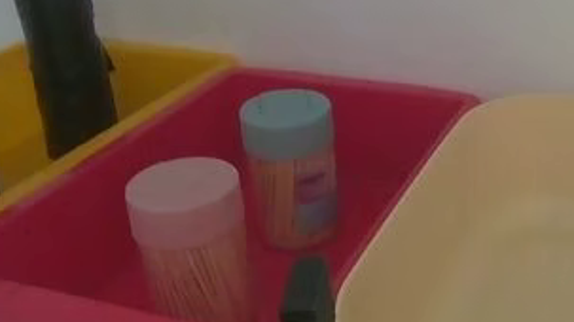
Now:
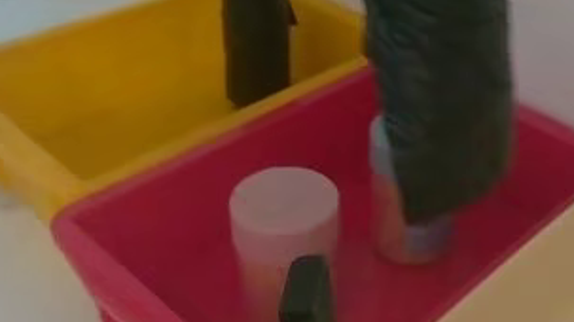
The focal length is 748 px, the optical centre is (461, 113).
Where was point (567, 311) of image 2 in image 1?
[470, 234]
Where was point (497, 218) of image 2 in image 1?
[373, 190]
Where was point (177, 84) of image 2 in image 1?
out of view
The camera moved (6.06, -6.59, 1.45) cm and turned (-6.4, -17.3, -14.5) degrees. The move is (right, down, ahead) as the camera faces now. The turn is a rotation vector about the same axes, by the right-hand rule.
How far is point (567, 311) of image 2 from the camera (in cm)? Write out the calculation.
Match in image 1: (470, 234)
Lens distortion: small
Without the rotation = (470, 234) rotated by (6.4, 17.3, 14.5) degrees = (678, 181)
Shift in y = 181 - 311 = -130 px
Pixels from centre = 181 - 113 = 68 px
Depth = (focal length × move down - pixels from centre × move ahead) / shift = (748 × (-6.59) - 68 × 1.45) / (-130) = (-4929.32 - 98.6) / (-130) = -5027.92 / (-130) = 38.7 cm
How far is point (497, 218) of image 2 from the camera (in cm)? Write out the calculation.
Match in image 1: (373, 190)
Lens distortion: small
Without the rotation = (373, 190) rotated by (6.4, 17.3, 14.5) degrees = (593, 111)
Shift in y = 111 - 218 = -107 px
Pixels from centre = 111 - 113 = -2 px
Depth = (focal length × move down - pixels from centre × move ahead) / shift = (748 × (-6.59) - (-2) × 1.45) / (-107) = (-4929.32 - (-2.9)) / (-107) = -4926.42 / (-107) = 46.0 cm
